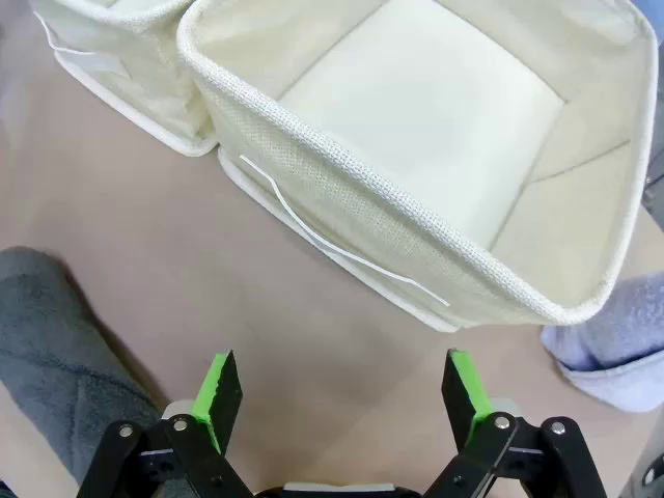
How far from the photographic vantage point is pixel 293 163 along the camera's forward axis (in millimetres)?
149

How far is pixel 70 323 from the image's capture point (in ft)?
0.603

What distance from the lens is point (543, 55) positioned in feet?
0.940

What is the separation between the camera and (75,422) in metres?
0.155

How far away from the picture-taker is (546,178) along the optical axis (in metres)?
0.255

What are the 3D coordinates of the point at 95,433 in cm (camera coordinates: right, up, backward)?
(-12.6, -9.4, -15.8)

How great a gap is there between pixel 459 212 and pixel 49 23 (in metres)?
0.336

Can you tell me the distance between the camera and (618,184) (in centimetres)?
15.8

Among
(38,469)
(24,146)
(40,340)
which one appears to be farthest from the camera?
(24,146)

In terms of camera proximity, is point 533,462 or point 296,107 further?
point 296,107

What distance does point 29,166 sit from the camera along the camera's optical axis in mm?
239

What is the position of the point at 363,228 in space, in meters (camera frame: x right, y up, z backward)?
(0.013, 0.012, -0.163)

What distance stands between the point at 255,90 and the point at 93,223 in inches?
7.58

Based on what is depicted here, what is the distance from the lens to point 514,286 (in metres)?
0.122

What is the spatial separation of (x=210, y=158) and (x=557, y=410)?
1.142 feet

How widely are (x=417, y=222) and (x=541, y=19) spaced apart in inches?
11.28

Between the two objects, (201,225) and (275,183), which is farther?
(201,225)

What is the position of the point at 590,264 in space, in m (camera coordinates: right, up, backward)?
(0.120, -0.003, -0.147)

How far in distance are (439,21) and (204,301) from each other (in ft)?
1.082

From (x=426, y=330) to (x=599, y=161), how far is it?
0.547 feet

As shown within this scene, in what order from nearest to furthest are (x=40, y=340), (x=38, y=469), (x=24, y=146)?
(x=40, y=340)
(x=38, y=469)
(x=24, y=146)

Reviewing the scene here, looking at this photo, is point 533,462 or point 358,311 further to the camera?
point 358,311

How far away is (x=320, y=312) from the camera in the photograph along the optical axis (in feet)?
0.829
